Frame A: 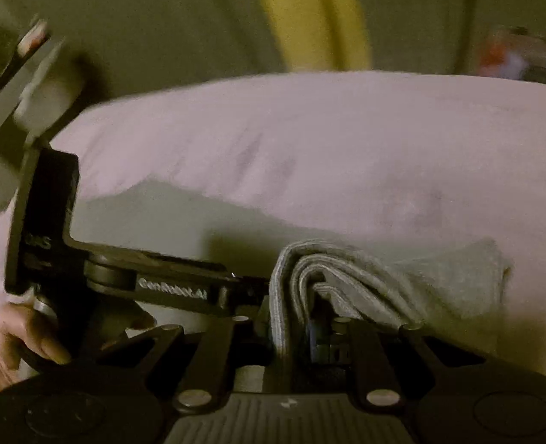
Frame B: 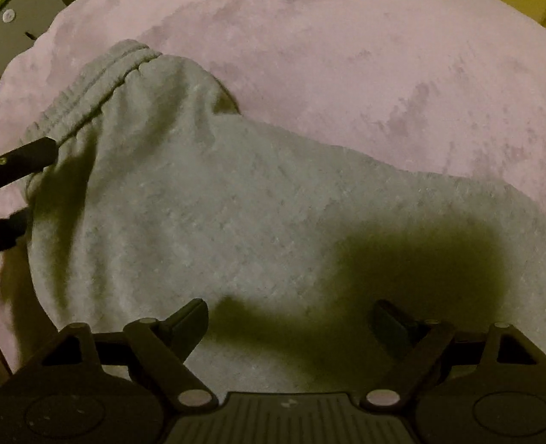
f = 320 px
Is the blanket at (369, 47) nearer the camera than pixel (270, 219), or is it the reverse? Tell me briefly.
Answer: Pixel (270, 219) is nearer.
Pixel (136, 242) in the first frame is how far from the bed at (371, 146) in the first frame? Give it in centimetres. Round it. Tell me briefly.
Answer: roughly 36 cm
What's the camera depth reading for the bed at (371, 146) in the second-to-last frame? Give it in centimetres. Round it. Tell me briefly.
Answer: The depth is 40 cm.
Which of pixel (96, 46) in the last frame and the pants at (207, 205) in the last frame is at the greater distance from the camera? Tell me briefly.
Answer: Pixel (96, 46) in the last frame, by depth.
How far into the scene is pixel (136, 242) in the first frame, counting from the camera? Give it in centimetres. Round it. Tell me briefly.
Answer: It's roughly 44 cm from the lens.
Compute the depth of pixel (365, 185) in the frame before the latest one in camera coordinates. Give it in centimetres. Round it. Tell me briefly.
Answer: Estimated at 37 cm.
